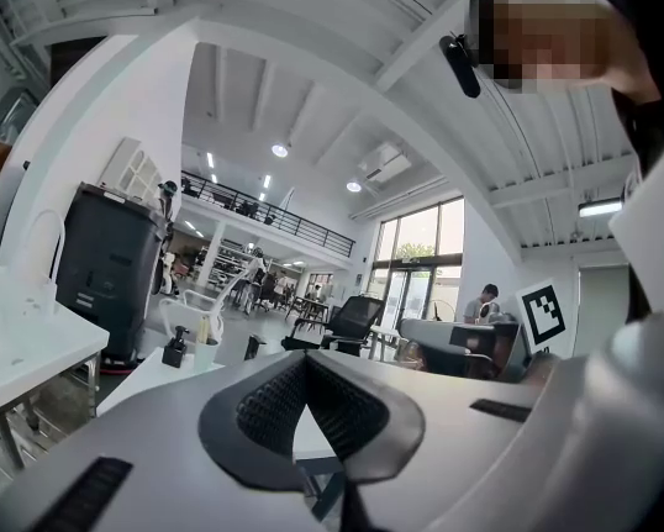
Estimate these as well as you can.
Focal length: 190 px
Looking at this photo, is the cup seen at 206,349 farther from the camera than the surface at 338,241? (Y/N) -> N
